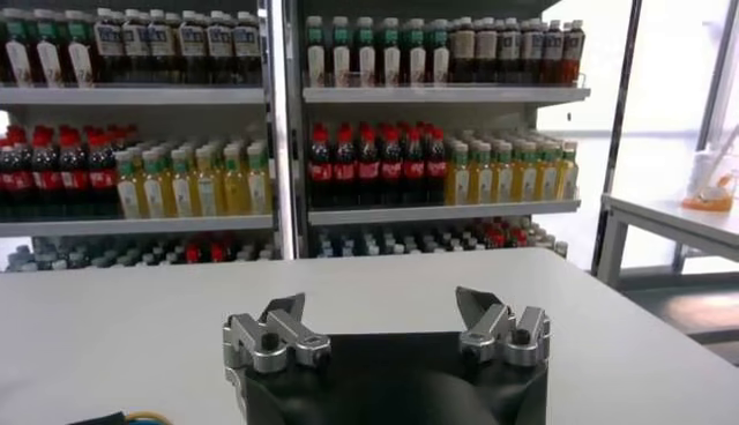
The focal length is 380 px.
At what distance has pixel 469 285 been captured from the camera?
0.54 m

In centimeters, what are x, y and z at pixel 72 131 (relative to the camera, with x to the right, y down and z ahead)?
(-90.9, -25.9, 114.2)

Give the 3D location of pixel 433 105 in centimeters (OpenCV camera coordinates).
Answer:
(22.6, -42.4, 145.6)

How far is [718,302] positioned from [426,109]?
192.2cm

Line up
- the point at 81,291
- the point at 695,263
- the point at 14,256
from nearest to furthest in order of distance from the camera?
the point at 81,291 → the point at 14,256 → the point at 695,263

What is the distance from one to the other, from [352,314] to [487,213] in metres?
0.84

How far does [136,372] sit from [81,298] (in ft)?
0.69

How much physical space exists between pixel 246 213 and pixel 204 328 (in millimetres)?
737

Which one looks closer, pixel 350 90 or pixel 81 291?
pixel 81 291

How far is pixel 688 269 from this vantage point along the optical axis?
2.19m

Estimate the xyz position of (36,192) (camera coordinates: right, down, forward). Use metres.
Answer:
(-0.941, -0.069, 1.057)

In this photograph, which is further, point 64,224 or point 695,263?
point 695,263

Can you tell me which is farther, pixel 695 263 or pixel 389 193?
pixel 695 263

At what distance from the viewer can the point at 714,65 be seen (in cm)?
186.6

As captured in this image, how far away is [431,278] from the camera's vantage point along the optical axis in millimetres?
568

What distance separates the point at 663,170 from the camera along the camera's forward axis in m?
2.00

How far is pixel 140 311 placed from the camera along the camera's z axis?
1.564 ft

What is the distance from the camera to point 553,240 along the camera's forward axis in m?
1.31

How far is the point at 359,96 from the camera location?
1.09 meters

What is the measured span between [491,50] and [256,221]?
2.826 ft

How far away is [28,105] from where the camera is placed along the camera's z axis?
4.277ft

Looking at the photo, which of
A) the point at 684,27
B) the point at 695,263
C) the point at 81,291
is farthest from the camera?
the point at 695,263

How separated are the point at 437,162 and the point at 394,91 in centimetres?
24.5
